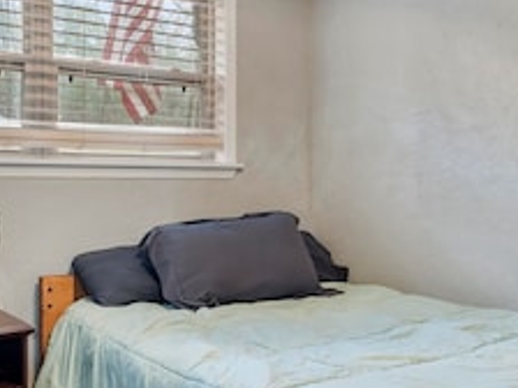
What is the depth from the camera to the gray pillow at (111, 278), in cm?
264.5
